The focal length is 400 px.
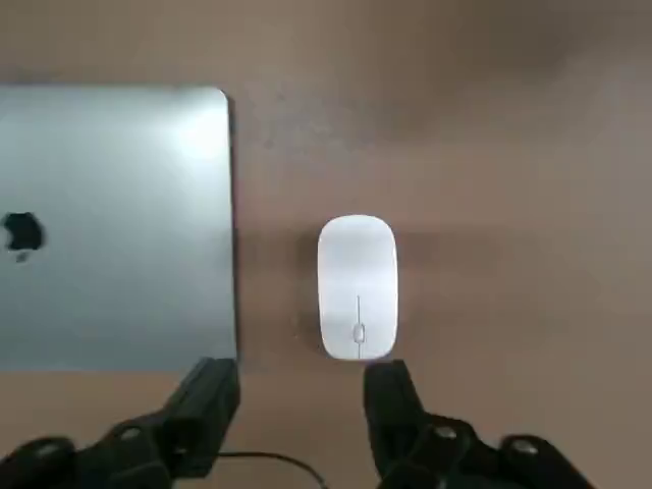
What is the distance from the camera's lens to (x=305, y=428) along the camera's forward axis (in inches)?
12.78

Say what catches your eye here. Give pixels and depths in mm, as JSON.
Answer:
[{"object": "closed MacBook", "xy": [112, 225], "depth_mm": 289}, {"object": "white mouse", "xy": [358, 286], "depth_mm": 294}]

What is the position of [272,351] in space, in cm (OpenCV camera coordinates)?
(-4.5, 8.2, 31.4)

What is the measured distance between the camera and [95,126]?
0.278 meters

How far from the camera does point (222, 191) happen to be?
11.29 inches

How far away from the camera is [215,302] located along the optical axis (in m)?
0.301

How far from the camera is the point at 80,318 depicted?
301 millimetres

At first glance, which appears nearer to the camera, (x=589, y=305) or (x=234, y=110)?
(x=234, y=110)

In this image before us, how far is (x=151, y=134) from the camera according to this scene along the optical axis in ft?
0.918

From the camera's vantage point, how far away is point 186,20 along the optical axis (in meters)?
0.275

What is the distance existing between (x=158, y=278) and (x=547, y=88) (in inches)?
12.63

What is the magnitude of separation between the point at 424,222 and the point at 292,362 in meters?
0.151

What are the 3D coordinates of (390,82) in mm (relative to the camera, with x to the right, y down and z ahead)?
(44, -120, 283)

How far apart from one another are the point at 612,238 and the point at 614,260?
0.017 meters

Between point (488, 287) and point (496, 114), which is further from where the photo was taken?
point (488, 287)

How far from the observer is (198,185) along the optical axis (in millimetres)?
286

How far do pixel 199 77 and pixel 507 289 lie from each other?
282 mm
